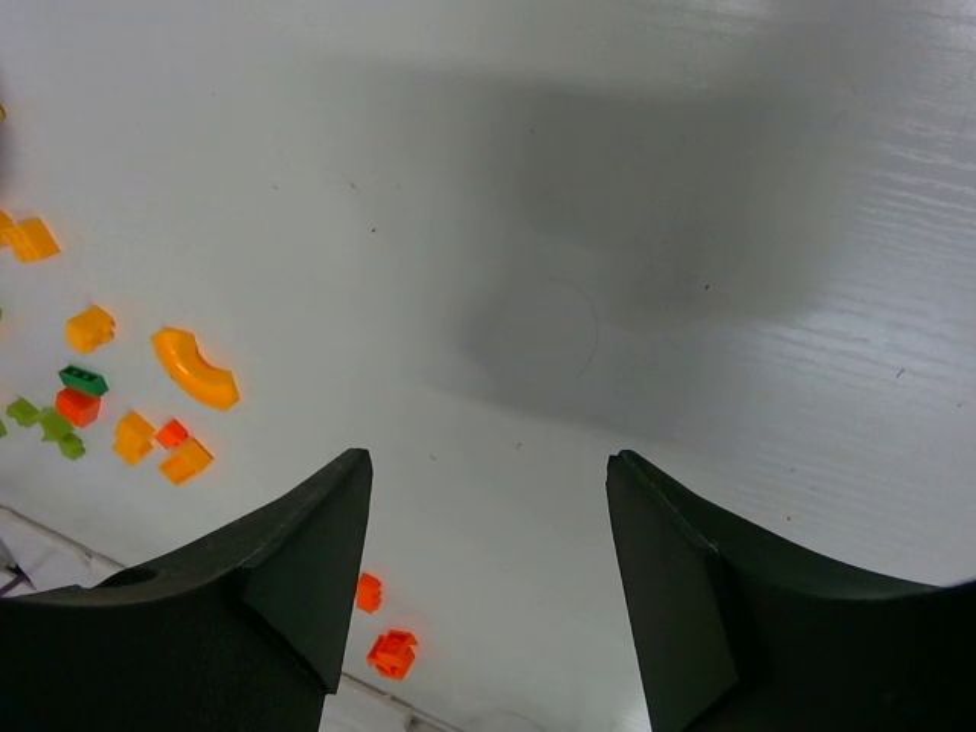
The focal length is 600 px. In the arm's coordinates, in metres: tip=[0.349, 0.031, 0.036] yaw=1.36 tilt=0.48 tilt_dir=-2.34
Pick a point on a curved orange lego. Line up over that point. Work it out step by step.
Curved orange lego: pixel (211, 385)
Where the gripper would land: (556, 355)
Error right in the picture ≈ -0.154 m
Error up in the picture ≈ -0.051 m
Picture right, in the arm's axes = (cos(yaw), sin(yaw)) = (cos(1.36), sin(1.36)) = (0.209, 0.978)
Picture up, in the arm's axes = (-sin(yaw), cos(yaw)) = (-0.978, 0.209)
Move = error right * picture right + error up * picture up = -0.154 * (0.209, 0.978) + (-0.051) * (-0.978, 0.209) = (0.018, -0.161) m
Target = tip + move = (0.349, 0.031) + (0.018, -0.161) = (0.367, -0.130) m
Distance to move = sqrt(0.018^2 + (-0.161)^2) = 0.162 m
Already lined up (within 0.02 m)? 0.162 >= 0.02, so no
